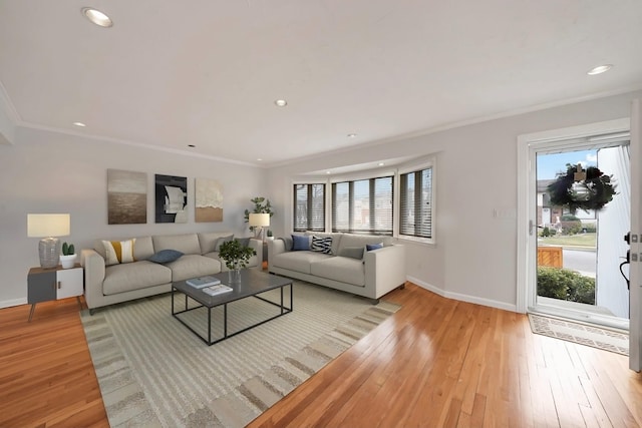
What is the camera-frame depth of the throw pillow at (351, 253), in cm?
400.0
